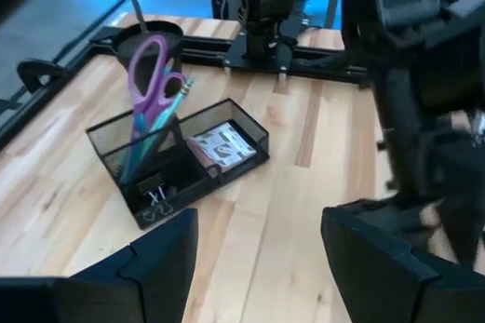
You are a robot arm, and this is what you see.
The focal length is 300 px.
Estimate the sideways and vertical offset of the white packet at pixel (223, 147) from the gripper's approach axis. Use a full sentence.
To line the gripper up with the white packet at pixel (223, 147) in its own frame, it should move 28 millimeters to the left and 66 millimeters down.
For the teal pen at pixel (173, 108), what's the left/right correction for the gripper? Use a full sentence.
With respect to the gripper tips, the lateral displacement of the teal pen at pixel (173, 108) is 84 millimeters to the left.
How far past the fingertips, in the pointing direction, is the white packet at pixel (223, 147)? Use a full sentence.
To be level with the white packet at pixel (223, 147), the gripper must still advance 336 millimeters.
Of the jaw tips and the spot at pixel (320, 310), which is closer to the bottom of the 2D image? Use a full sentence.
The spot at pixel (320, 310) is closer to the bottom edge than the jaw tips.
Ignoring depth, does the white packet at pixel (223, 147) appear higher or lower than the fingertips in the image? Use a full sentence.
The white packet at pixel (223, 147) is higher in the image.
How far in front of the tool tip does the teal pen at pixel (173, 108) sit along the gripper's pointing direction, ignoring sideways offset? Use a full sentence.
Moving straight along its axis, the tool tip reaches the level of the teal pen at pixel (173, 108) after 265 millimeters.
